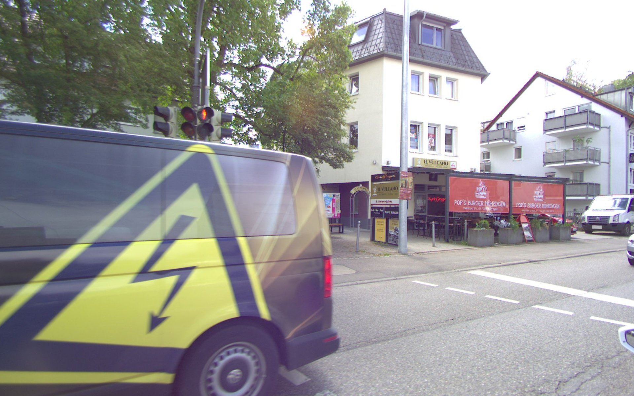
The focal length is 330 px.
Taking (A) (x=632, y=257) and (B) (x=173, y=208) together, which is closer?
(B) (x=173, y=208)

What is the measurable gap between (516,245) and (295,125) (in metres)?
9.02

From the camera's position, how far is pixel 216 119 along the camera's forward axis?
6097mm

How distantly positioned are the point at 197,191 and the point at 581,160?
31298 mm

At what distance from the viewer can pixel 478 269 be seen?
7.72 metres

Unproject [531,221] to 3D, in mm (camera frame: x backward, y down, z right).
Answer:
(-13928, 876, 9093)

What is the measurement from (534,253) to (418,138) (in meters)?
10.2

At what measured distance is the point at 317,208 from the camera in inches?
102

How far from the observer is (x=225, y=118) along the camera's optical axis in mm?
6144

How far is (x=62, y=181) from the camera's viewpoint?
1809mm

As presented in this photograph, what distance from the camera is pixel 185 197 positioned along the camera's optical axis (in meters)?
2.11

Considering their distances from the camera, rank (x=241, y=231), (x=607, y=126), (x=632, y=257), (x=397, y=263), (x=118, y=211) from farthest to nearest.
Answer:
(x=607, y=126) > (x=632, y=257) > (x=397, y=263) > (x=241, y=231) > (x=118, y=211)

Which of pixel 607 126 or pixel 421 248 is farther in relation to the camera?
pixel 607 126

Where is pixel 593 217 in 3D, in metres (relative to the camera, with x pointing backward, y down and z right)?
(-18.70, 0.94, 15.79)

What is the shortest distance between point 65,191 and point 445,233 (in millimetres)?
13007

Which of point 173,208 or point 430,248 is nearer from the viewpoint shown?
point 173,208

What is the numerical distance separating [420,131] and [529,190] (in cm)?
636

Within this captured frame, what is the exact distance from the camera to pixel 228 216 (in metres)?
2.23

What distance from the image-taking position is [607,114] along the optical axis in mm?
25249

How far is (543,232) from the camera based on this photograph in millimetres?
14046

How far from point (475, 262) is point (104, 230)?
8415 mm

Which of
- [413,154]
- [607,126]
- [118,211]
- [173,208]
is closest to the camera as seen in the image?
[118,211]

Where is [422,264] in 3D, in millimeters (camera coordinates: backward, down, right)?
(-7997, 1506, 2535)
